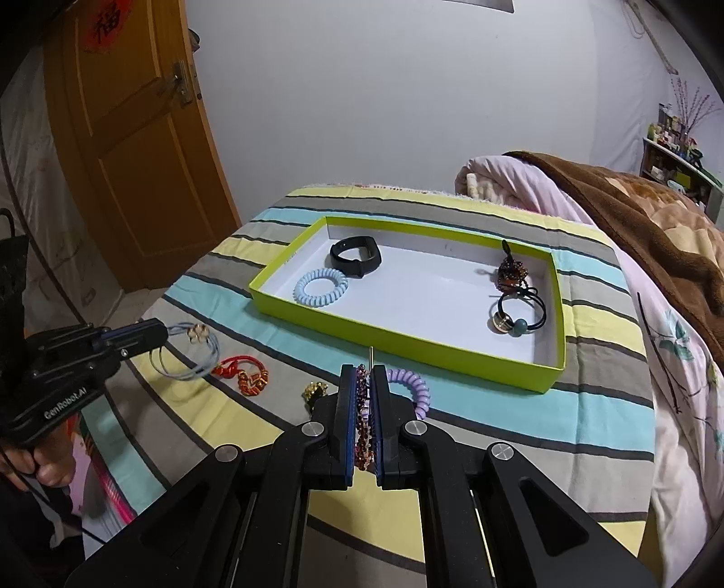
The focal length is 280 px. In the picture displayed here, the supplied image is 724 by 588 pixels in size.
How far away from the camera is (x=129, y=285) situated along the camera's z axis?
1.283m

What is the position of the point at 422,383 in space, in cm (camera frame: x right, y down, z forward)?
(4.6, 5.8, 19.5)

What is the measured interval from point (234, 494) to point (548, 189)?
651 millimetres

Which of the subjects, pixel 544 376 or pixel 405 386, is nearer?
pixel 544 376

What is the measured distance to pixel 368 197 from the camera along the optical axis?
17.60 inches

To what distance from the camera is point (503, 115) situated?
3.336 ft

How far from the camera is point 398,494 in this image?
0.145 meters

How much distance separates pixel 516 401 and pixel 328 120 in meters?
1.300

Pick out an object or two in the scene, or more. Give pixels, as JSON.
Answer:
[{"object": "pale blue cord bracelet", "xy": [190, 358]}, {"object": "ring", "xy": [516, 317]}, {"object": "dark beaded bracelet", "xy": [364, 407]}]

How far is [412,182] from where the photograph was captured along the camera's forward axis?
1.299m

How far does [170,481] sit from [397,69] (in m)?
1.429

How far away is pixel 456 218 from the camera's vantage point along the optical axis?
0.369 meters

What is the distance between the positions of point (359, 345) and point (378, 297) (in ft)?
0.192

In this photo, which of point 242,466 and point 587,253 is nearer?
point 242,466

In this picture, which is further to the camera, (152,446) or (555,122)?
(555,122)

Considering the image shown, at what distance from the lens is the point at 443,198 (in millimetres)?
417

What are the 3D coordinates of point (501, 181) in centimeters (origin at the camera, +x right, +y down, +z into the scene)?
(33.7, -29.3, 55.6)

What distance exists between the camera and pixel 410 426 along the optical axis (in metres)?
0.072
